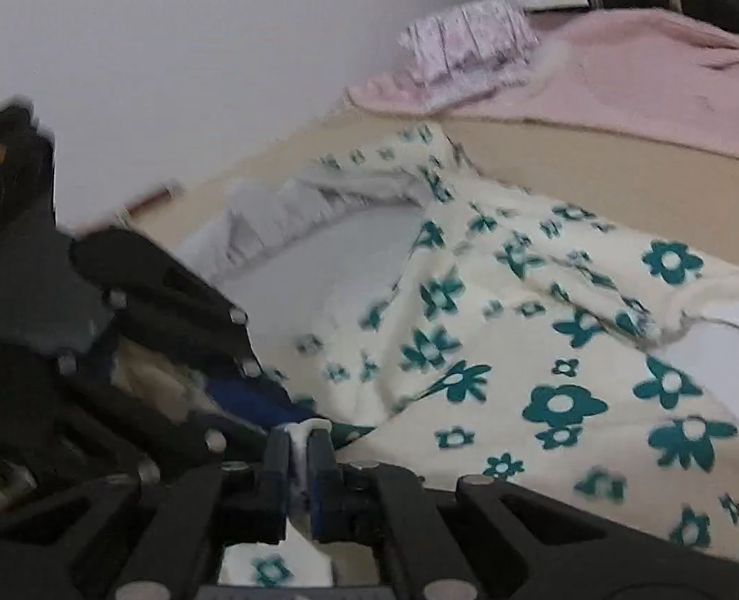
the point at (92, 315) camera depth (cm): 18
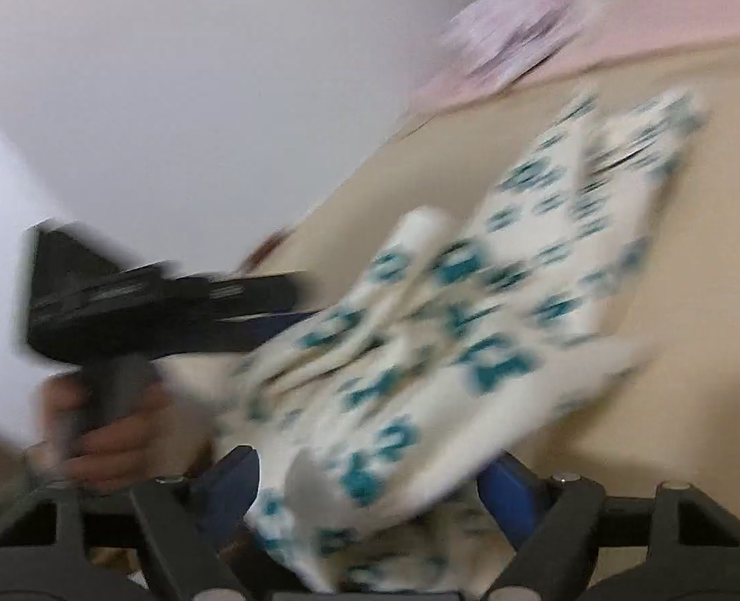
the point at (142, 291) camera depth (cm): 23
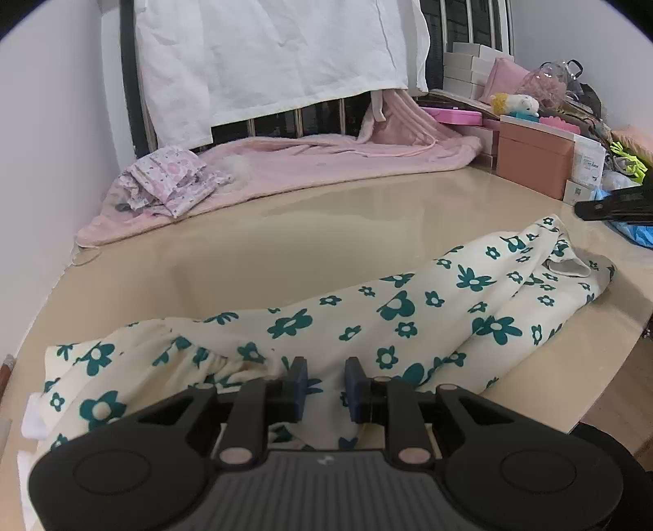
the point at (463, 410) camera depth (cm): 8
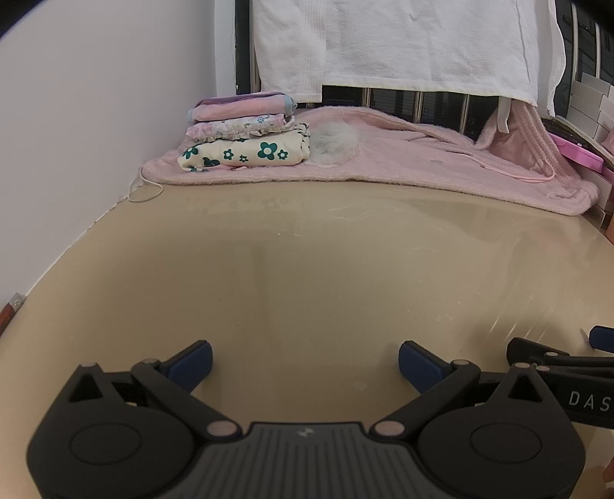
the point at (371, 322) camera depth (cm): 19
